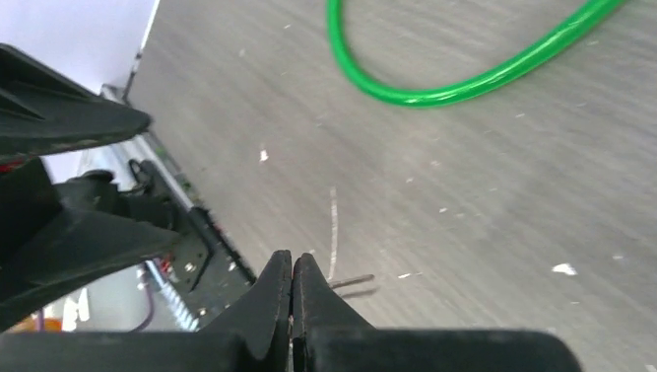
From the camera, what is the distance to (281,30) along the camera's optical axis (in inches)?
16.76

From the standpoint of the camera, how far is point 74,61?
0.642m

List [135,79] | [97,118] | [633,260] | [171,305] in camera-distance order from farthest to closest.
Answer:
[135,79] > [171,305] > [633,260] > [97,118]

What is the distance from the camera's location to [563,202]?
259 mm

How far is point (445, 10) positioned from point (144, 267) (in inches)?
19.04

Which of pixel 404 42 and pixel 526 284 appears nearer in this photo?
pixel 526 284

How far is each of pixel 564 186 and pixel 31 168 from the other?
0.979ft

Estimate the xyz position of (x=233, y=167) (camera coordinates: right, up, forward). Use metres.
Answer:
(-0.104, 0.020, 0.462)

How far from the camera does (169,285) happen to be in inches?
20.52

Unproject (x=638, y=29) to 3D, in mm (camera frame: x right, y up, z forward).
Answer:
(167, 84, 244)

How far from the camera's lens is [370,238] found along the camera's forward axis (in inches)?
13.50

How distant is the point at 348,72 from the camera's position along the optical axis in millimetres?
356

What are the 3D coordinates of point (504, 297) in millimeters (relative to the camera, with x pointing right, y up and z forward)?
(112, -71, 275)

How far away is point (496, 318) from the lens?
0.912 feet

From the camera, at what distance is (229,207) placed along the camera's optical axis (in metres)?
0.461

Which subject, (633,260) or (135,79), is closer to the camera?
(633,260)

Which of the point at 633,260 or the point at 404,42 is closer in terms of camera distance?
the point at 633,260

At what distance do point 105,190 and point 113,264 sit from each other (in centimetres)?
26.7

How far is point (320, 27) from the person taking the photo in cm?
39.2

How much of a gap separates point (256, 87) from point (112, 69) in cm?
38.2

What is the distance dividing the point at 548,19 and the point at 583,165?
0.092 metres

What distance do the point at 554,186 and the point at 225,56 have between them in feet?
1.199

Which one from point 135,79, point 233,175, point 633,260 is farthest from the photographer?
point 135,79
